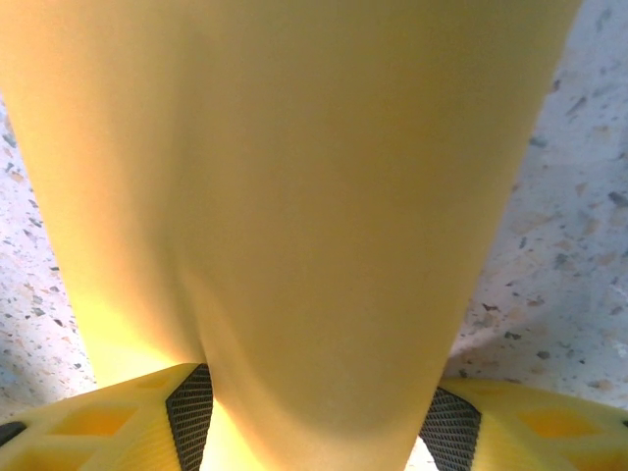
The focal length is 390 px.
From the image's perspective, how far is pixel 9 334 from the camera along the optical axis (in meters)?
0.11

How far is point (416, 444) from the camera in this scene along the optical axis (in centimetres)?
9.8

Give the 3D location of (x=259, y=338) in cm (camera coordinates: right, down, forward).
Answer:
(-1.2, 2.2, 8.4)

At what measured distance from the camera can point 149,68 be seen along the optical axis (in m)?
0.06

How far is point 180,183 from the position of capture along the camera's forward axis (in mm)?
70

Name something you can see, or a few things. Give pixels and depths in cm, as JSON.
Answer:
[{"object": "paper", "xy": [294, 196], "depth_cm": 6.6}]

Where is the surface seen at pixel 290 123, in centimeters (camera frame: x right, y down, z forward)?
(-0.4, -1.8, 6.0)

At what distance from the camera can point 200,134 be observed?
0.07 meters

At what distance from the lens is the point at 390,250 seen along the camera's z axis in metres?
0.07

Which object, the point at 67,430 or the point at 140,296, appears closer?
the point at 67,430

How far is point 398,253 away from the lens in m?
0.07

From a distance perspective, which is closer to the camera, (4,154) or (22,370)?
(4,154)

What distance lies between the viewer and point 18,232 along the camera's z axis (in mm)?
86

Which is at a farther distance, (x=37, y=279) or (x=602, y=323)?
(x=37, y=279)

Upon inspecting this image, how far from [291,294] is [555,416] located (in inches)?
2.08
